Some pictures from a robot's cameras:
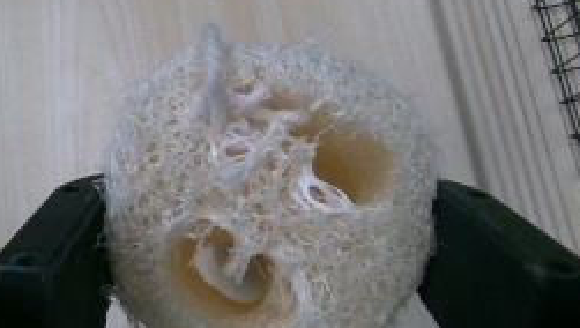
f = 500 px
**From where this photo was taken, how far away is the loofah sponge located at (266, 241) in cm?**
Approximately 7.0 cm.

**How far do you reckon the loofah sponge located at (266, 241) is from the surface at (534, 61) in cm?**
Approximately 17.7 cm.

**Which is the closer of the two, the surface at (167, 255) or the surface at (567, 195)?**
The surface at (167, 255).

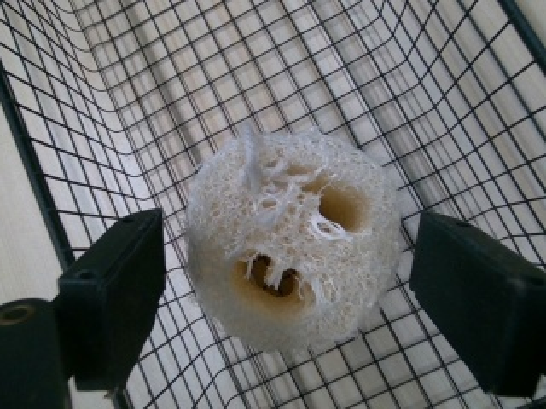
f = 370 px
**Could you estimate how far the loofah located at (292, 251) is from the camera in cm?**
Approximately 9.9 cm.

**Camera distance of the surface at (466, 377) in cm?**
Approximately 16.6 cm.

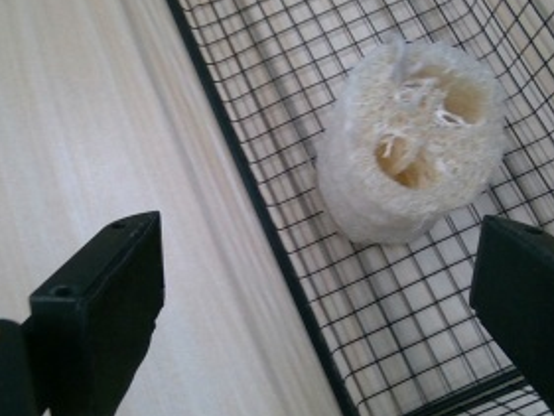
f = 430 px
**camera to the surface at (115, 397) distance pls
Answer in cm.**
Approximately 7.2 cm.

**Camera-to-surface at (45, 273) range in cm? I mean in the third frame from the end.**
Approximately 6.1 cm.

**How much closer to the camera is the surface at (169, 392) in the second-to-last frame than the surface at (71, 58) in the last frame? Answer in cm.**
7.9 cm.

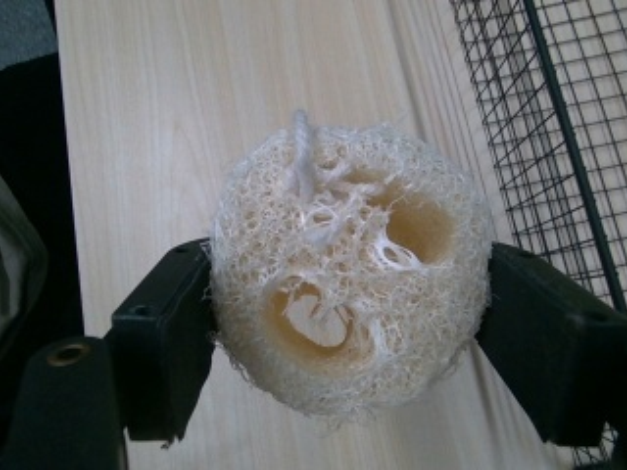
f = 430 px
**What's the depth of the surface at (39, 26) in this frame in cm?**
Approximately 103.9 cm.

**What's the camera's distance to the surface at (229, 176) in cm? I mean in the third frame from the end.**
Approximately 9.4 cm.

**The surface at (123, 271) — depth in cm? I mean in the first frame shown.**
Approximately 7.4 cm.

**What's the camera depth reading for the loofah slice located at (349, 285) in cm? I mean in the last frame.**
Approximately 7.0 cm.

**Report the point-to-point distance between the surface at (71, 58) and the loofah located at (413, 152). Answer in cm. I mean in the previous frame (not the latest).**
Approximately 21.7 cm.

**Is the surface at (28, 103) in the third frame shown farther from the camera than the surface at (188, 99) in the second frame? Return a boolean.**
True

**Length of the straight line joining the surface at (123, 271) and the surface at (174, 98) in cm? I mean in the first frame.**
Approximately 2.8 cm.

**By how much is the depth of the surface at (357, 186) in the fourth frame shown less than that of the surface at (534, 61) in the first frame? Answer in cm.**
13.9 cm.

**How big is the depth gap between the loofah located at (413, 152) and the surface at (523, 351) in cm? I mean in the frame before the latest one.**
Approximately 6.7 cm.

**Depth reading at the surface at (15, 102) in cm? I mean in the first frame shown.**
Approximately 19.4 cm.

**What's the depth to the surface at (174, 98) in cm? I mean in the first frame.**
Approximately 6.8 cm.

